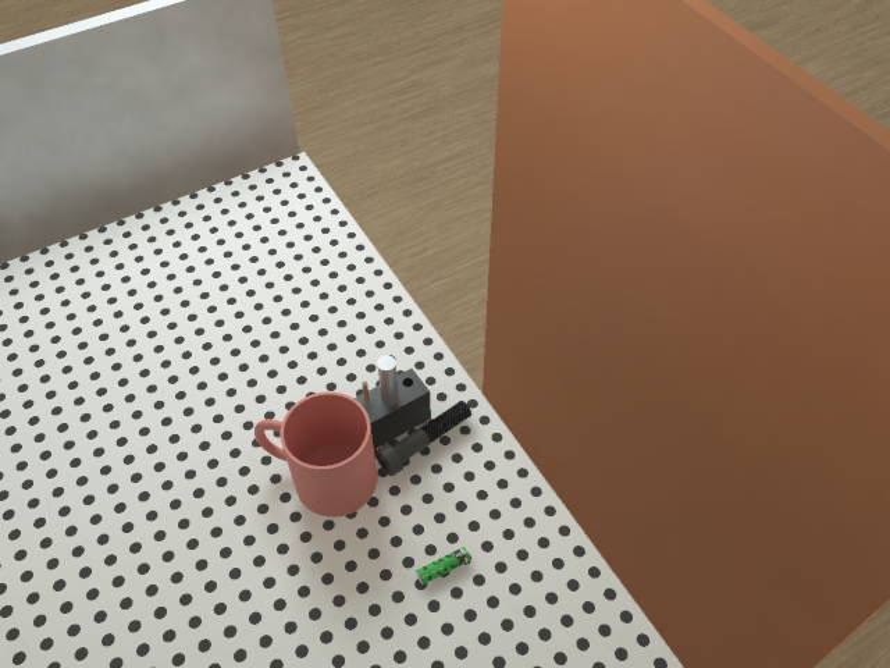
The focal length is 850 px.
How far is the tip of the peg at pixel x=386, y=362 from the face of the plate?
6.1 cm
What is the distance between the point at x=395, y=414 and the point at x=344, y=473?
10.1 cm
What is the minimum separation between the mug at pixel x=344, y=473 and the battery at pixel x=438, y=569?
8.7 cm
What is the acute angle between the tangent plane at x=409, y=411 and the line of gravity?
1°
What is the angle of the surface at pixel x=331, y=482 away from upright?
0°
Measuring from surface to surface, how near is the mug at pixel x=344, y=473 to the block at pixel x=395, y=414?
0.8 cm
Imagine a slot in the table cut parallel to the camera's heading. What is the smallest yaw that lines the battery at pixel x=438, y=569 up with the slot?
63°
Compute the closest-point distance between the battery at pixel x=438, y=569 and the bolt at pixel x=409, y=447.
9.6 cm
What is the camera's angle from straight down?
38°
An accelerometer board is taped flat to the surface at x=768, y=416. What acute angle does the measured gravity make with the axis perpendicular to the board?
90°
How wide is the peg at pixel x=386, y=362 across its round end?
1.7 cm
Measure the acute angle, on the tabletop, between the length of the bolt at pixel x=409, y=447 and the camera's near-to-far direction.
52°
